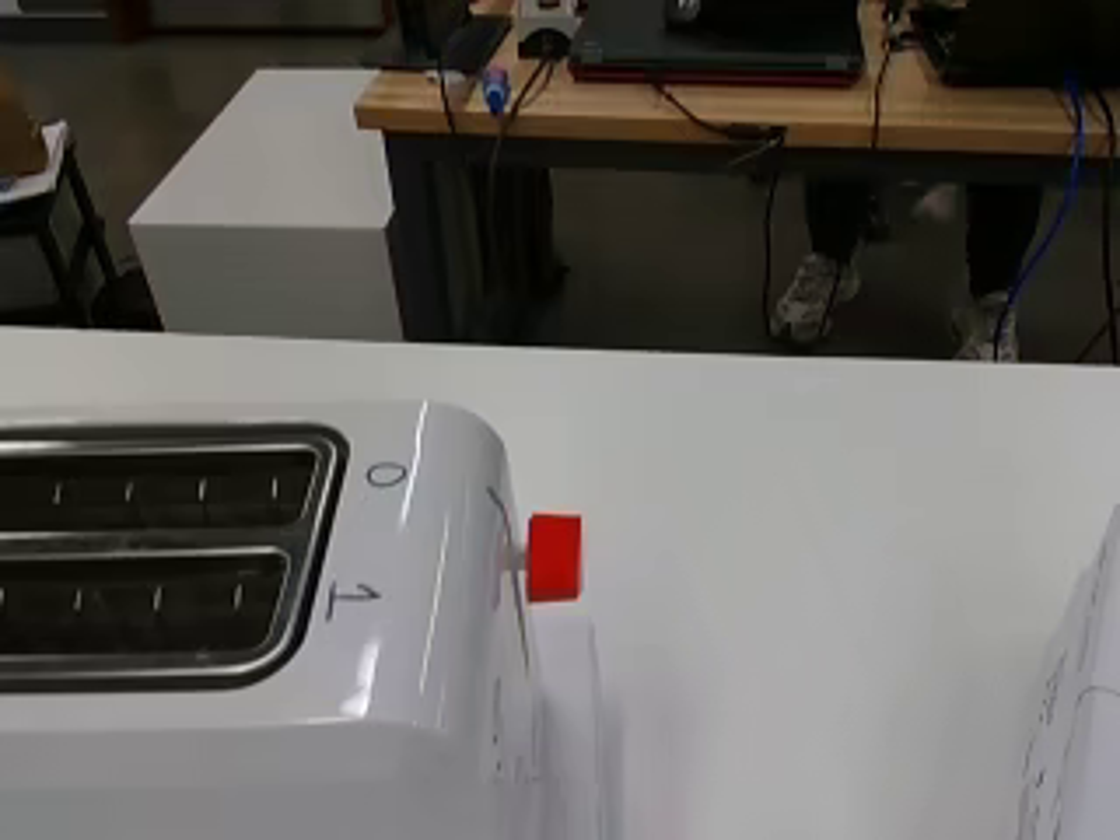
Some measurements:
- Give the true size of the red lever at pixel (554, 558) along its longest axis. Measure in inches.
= 1.0
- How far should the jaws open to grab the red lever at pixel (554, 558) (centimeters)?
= 1.6
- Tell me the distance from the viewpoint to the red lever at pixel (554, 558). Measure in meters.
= 0.331
